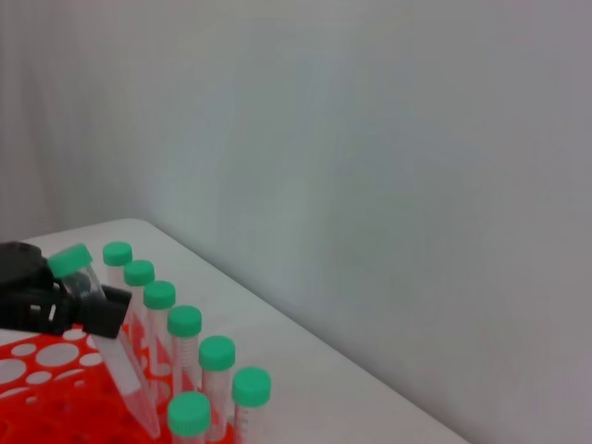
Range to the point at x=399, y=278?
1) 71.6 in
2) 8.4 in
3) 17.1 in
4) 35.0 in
3
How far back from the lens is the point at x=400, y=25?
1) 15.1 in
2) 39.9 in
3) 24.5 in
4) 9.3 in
1
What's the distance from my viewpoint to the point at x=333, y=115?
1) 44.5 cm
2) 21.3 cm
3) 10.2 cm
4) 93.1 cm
1
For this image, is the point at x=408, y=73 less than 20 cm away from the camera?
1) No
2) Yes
1
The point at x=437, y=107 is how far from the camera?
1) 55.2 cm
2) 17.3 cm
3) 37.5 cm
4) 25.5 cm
3
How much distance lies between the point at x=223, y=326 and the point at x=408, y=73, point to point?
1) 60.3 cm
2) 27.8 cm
2
